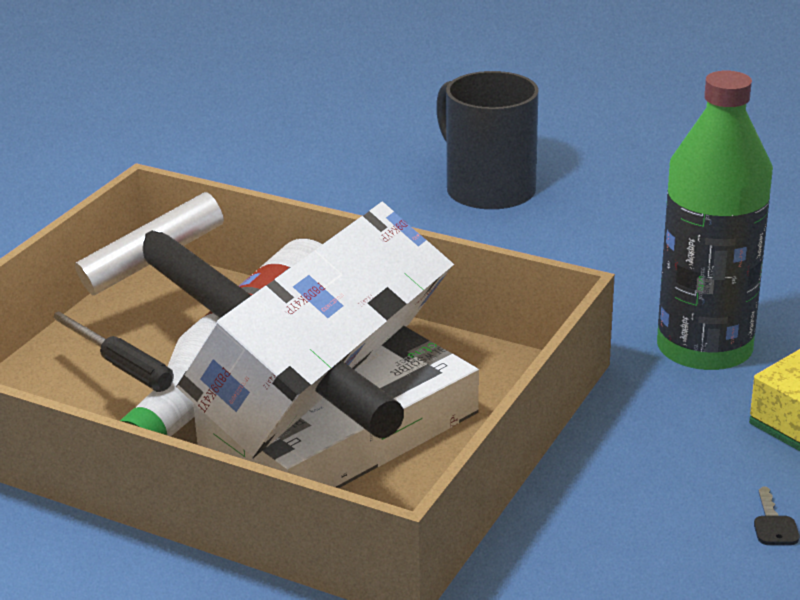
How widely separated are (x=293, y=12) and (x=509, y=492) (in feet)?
2.832

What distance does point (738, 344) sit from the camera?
117.2 cm

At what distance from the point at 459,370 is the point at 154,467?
0.223 m

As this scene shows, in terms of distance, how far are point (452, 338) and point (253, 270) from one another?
0.587ft

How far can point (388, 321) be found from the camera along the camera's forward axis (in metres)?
1.078

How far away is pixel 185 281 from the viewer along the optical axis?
1145 mm

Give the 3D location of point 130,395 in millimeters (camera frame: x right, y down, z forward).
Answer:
(-188, 66, 1159)

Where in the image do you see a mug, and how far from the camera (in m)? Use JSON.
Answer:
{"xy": [490, 138], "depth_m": 1.354}

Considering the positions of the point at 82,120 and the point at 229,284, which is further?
the point at 82,120

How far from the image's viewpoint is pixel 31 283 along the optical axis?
120.9 cm

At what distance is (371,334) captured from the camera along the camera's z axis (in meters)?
1.056

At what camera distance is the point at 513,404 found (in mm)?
1018

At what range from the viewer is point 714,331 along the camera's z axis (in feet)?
3.807

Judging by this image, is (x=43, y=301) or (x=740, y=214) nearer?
(x=740, y=214)

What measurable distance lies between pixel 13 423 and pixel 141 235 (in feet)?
0.666

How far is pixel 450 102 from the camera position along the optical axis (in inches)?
53.65

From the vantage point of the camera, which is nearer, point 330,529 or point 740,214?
point 330,529

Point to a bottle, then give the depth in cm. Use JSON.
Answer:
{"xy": [715, 233], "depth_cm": 112.1}

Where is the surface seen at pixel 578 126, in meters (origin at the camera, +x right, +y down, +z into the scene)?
(0.163, -0.159, 1.522)
